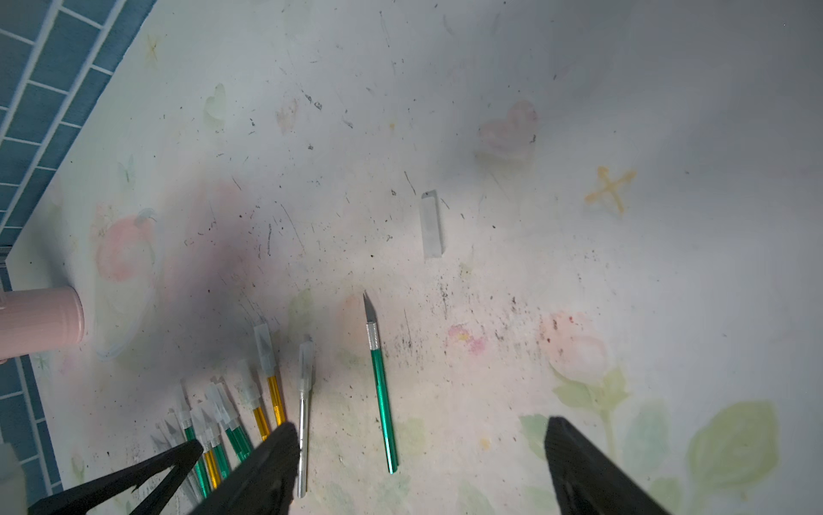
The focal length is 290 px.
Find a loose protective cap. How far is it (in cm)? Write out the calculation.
Position in the image: (432, 225)
Opposite edges: (428, 191), (435, 258)
Size in pixels = sqrt((435 - 428)**2 + (258 - 191)**2) = 67 px
Real size ~ 4.7 cm
Depth = focal length * real size / size in pixels = 290 * 4.7 / 67 = 20.3 cm
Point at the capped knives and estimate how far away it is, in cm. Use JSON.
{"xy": [275, 403], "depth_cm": 28.8}
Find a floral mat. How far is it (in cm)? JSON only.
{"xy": [668, 267], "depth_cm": 16.1}
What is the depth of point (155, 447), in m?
0.40
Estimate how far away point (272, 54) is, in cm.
26.5
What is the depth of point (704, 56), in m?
0.15
